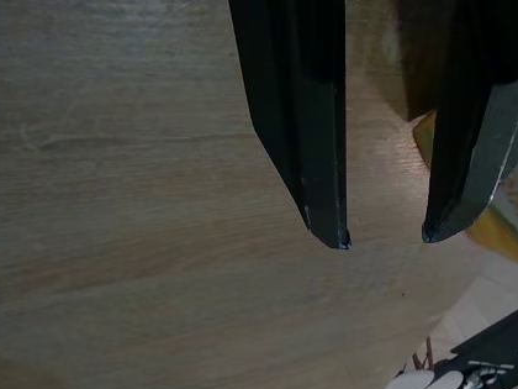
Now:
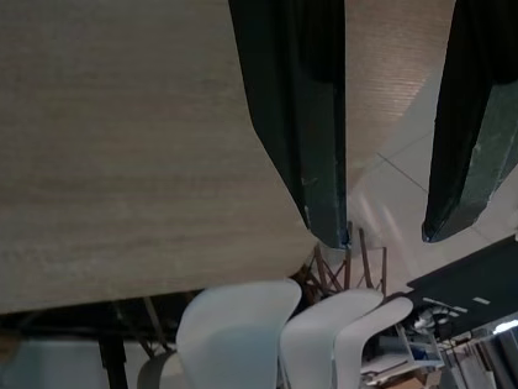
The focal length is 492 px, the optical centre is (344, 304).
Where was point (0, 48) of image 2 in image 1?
[135, 320]
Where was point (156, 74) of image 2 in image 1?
[261, 304]
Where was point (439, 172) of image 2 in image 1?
on the gripper
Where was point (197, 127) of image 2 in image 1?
[293, 329]
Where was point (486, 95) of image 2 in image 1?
on the gripper
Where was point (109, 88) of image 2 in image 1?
[220, 322]
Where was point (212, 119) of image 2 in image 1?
[307, 320]
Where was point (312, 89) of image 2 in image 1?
on the gripper
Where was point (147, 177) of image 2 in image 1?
[244, 371]
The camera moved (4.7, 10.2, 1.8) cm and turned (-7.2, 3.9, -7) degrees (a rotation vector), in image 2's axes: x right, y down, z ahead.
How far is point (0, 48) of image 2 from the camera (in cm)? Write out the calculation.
In image 1: (135, 320)
Lens distortion: small
Corrected for the turn = (135, 320) rotated by (7.2, -3.9, 7) degrees = (96, 229)
Parallax in y = 229 - 48 = 181 px
Pixels from centre = 229 - 304 = -75 px
Depth = (focal length * move down - pixels from centre * move ahead) / parallax = (492 * 10.2 - (-75) * 1.8) / 181 = (5018.4 - (-135)) / 181 = 5153.4 / 181 = 28.5 cm
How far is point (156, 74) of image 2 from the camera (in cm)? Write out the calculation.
In image 1: (261, 304)
Lens distortion: small
Corrected for the turn = (261, 304) rotated by (7.2, -3.9, 7) degrees = (230, 229)
Parallax in y = 229 - 74 = 155 px
Pixels from centre = 229 - 304 = -75 px
Depth = (focal length * move down - pixels from centre * move ahead) / parallax = (492 * 10.2 - (-75) * 1.8) / 155 = (5018.4 - (-135)) / 155 = 5153.4 / 155 = 33.2 cm
